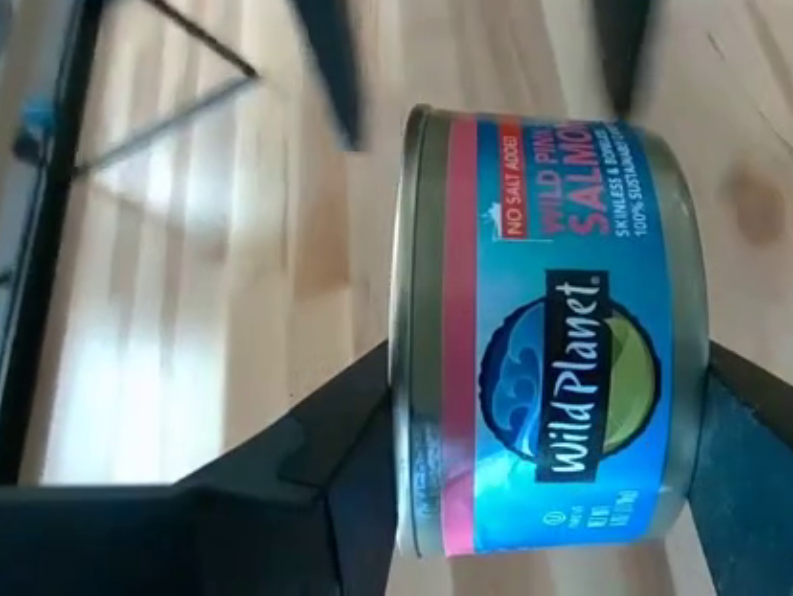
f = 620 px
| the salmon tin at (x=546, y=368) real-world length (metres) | 0.07 |
